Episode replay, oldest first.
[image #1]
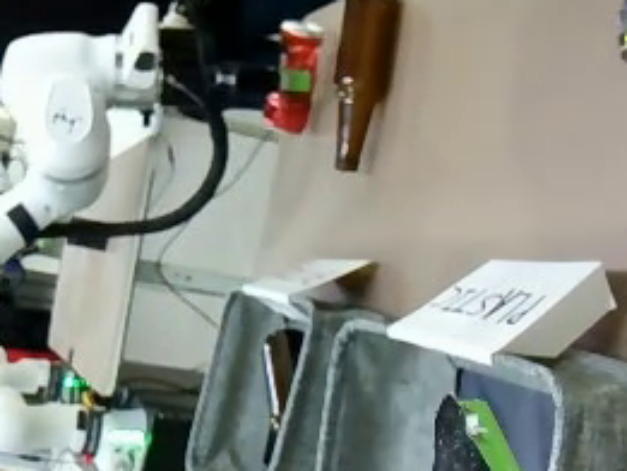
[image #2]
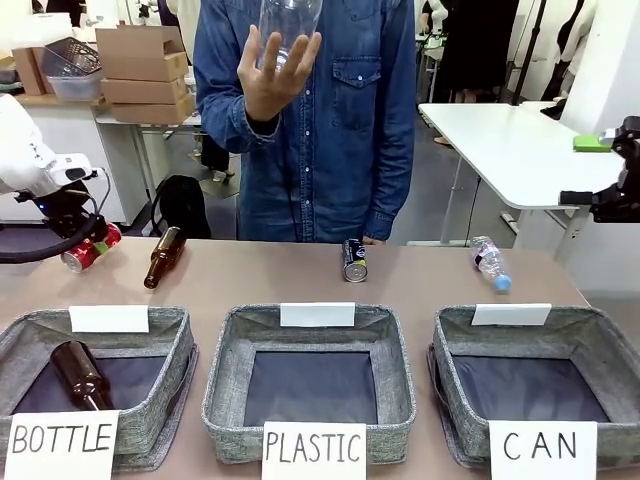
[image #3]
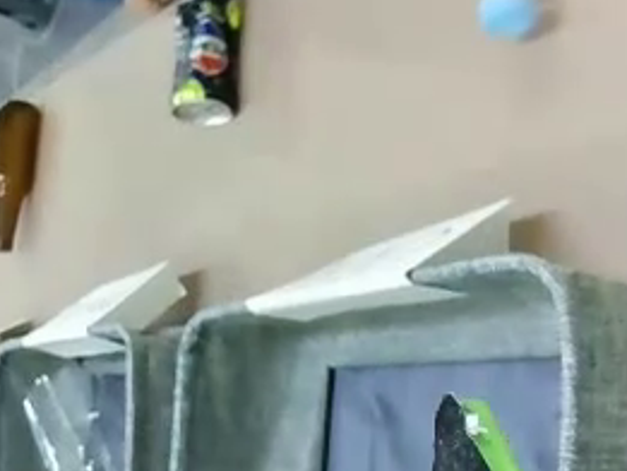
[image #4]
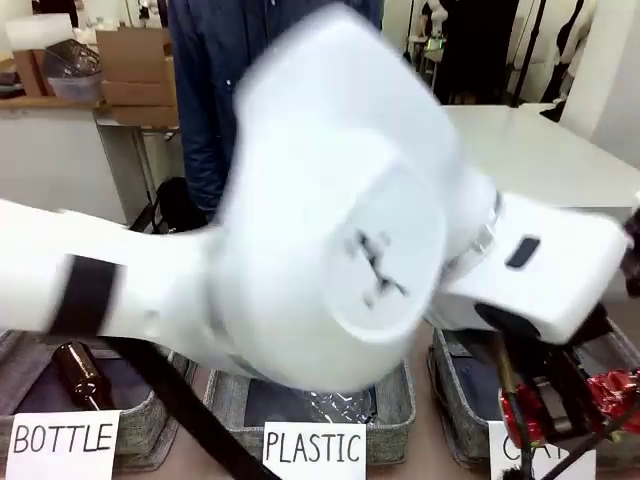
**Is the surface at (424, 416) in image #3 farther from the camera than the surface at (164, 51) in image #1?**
no

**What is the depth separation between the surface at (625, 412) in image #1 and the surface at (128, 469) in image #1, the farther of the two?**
1.480m

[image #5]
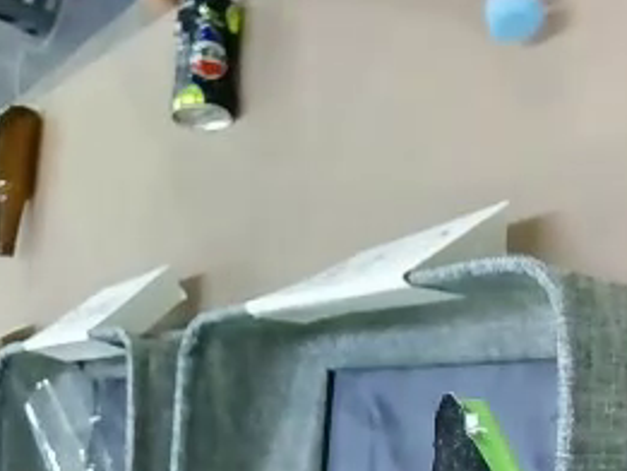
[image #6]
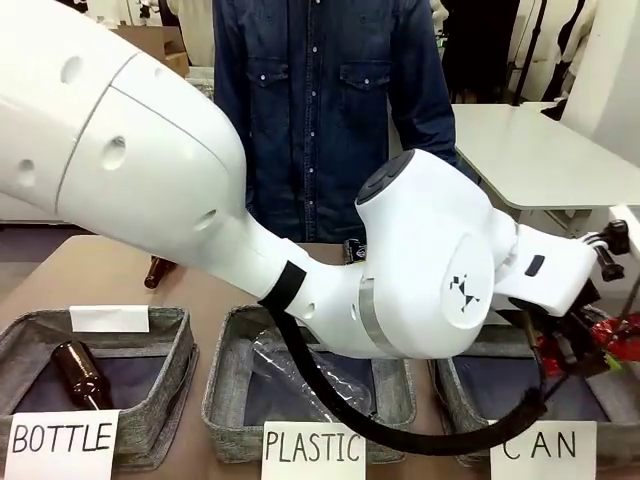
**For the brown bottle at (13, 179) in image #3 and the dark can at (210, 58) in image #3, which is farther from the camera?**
the brown bottle

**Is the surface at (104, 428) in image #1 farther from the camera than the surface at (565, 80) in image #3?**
yes

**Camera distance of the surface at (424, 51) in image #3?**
0.571m

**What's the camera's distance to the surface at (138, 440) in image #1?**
1.897m

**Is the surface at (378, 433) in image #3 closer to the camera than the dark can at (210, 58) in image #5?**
yes

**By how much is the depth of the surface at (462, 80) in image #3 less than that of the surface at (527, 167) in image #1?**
0.115m

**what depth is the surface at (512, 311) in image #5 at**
0.455m

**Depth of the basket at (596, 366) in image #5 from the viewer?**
0.340m

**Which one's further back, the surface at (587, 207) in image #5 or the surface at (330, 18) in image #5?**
the surface at (330, 18) in image #5

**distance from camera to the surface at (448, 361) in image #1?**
0.661m

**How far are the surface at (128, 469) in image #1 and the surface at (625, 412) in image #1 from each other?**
1.651m

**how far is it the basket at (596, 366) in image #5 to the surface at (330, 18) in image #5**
0.398m

